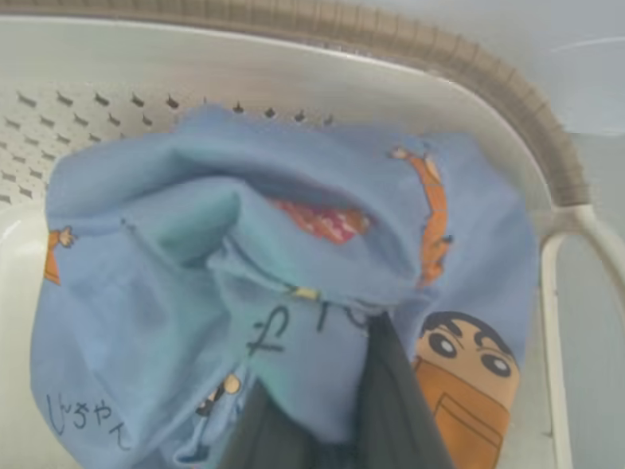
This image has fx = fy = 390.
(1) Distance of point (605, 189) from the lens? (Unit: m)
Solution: It's about 0.260 meters away.
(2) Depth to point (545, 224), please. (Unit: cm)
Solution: Estimated at 13.6 centimeters.
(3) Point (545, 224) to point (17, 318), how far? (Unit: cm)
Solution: My estimate is 26.1 centimeters.
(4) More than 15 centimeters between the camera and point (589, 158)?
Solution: yep
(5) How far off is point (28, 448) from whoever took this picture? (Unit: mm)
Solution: Maybe 219 millimeters.
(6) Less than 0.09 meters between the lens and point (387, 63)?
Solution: nope
